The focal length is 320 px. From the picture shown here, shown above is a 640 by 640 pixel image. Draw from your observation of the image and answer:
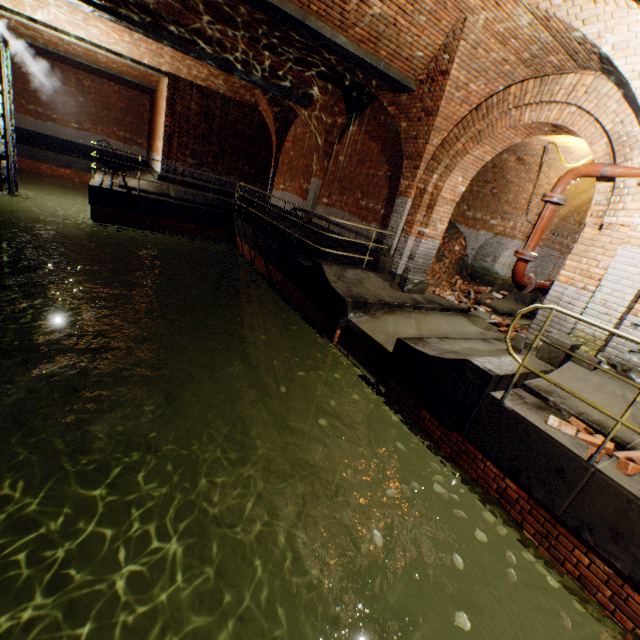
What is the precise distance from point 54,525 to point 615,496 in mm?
8889

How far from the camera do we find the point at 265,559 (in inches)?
248

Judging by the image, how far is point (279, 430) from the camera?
352 inches

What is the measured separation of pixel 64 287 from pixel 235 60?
38.1 ft

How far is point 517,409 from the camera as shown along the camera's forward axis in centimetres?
398

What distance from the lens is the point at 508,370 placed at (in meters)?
4.36

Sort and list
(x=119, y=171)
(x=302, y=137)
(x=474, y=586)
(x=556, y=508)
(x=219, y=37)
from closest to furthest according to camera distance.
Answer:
(x=556, y=508) → (x=474, y=586) → (x=219, y=37) → (x=302, y=137) → (x=119, y=171)

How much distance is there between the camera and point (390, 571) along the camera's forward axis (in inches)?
218

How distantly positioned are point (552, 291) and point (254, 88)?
12.7 m

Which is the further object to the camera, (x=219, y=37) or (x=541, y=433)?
(x=219, y=37)

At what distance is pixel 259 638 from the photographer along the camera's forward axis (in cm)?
527

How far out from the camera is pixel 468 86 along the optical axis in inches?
248

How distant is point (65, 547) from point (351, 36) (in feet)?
35.2

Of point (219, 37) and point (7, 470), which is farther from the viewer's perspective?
point (219, 37)

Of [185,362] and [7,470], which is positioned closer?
[7,470]

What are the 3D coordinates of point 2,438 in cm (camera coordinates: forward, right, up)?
(752, -746, -278)

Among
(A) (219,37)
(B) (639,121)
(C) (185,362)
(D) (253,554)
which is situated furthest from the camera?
(C) (185,362)

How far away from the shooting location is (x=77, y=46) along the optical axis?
13.6m

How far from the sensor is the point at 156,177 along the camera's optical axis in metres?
14.0

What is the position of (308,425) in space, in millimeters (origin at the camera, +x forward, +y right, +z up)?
(8125, -292, -2679)

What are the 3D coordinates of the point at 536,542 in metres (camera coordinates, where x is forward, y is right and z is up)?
(3.68, 2.49, -2.56)

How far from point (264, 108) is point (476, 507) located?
51.4ft

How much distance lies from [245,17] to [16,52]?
18.8 m
